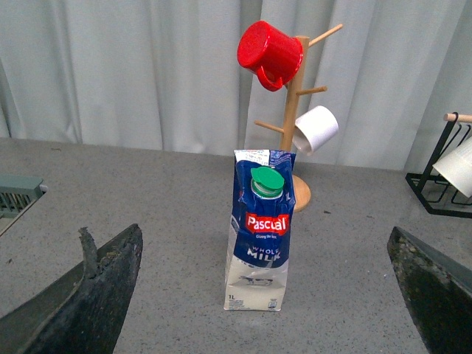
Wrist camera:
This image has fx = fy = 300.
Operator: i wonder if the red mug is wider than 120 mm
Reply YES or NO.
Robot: NO
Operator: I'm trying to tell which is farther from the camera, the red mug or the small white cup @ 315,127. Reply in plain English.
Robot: The farther one is the small white cup.
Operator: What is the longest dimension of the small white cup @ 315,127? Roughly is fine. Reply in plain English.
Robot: Maybe 86 mm.
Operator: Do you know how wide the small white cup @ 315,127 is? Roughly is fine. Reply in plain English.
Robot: Probably around 60 mm.
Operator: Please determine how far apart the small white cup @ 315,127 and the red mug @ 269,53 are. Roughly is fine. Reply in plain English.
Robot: That's roughly 168 mm.
